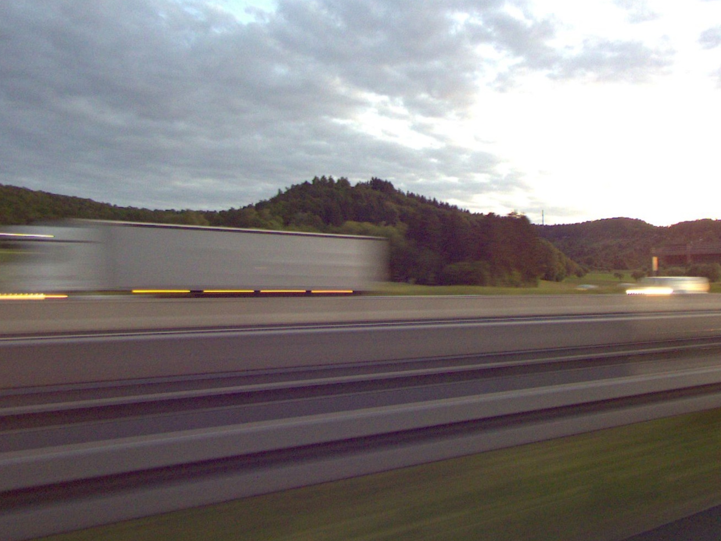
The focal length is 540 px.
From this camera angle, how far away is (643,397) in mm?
4135

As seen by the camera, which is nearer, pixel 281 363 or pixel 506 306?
pixel 281 363

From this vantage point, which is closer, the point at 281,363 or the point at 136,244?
the point at 281,363

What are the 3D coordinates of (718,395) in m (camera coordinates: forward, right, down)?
(4.23, 2.94, 0.99)

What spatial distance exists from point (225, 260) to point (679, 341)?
2359 cm

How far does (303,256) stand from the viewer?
2816cm

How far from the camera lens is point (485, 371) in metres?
6.71

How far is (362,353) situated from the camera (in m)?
3.02

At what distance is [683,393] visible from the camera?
4182 millimetres

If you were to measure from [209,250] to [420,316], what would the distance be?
11.0 metres

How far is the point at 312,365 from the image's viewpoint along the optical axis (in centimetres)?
286

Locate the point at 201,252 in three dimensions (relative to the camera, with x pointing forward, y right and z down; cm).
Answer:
(2592, -738, -83)

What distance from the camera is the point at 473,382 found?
6.34 m

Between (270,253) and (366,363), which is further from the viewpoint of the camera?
(270,253)

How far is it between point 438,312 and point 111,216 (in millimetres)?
14716

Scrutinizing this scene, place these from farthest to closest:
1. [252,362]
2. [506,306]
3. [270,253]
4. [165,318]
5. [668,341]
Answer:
[270,253] > [506,306] > [165,318] > [668,341] > [252,362]

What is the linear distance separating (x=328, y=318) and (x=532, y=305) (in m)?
10.00

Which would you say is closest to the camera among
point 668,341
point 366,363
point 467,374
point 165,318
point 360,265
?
point 366,363

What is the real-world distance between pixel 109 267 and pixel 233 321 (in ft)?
30.5

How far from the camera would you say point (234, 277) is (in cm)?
2656

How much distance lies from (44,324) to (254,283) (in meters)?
11.8

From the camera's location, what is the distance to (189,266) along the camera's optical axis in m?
25.6

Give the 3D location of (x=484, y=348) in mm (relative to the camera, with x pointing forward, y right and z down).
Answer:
(3441, 806, 482)
